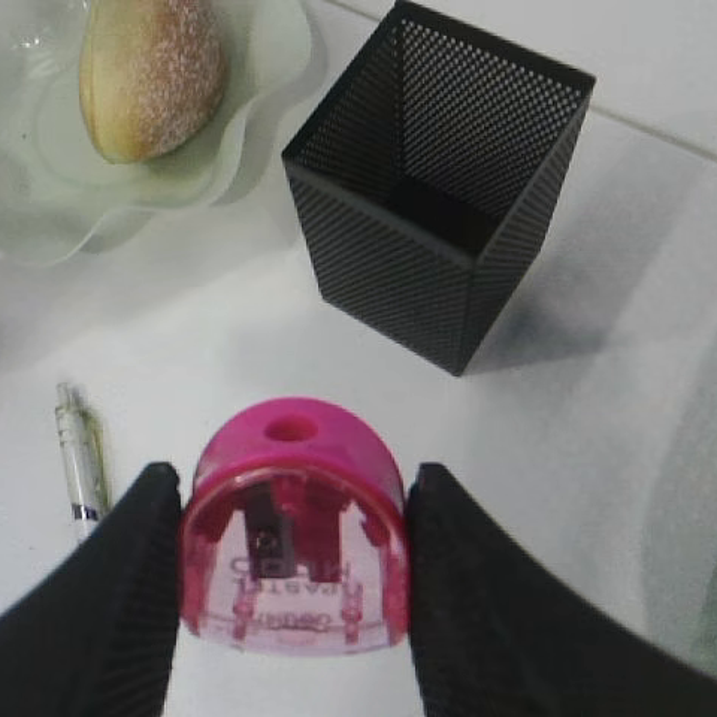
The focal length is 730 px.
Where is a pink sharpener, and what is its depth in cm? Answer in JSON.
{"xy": [292, 526], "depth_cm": 10.8}
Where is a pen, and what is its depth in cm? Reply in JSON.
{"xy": [76, 432], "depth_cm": 31.6}
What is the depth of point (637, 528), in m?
0.276
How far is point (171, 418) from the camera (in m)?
0.320
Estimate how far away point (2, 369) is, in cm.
34.2
